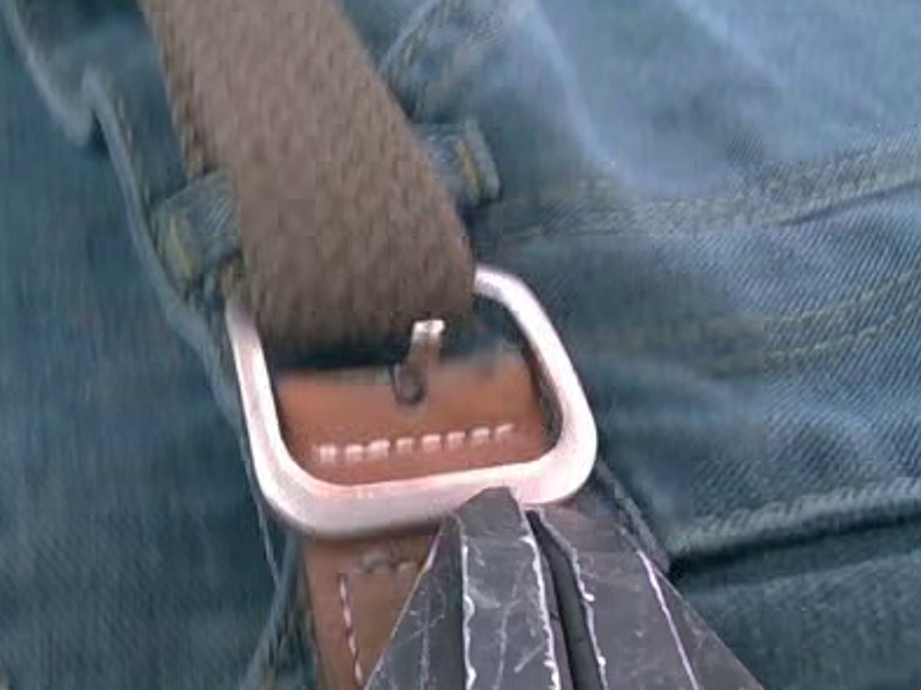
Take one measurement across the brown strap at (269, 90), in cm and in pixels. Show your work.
Real size ≈ 2.8 cm
Endpoints: (178, 130), (362, 50)
Size in the image = sqrt((362 - 178)^2 + (130 - 50)^2) = 201 px
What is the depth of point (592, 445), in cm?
10.8
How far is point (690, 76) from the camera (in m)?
0.174
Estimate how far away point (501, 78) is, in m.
0.155
